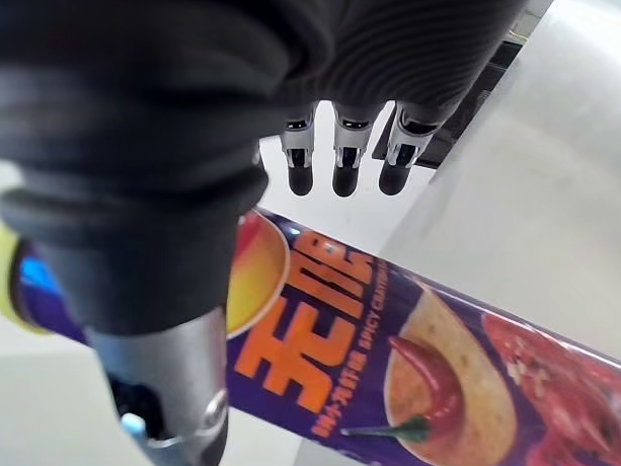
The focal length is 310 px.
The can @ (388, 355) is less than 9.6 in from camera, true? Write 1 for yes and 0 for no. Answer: 1
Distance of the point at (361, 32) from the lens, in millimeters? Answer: about 66 mm
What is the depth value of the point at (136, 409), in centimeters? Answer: about 6.3 cm
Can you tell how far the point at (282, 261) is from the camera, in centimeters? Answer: about 10.2 cm
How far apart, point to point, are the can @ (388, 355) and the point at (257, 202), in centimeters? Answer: about 6.7 cm
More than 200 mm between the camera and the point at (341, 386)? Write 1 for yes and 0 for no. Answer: 0
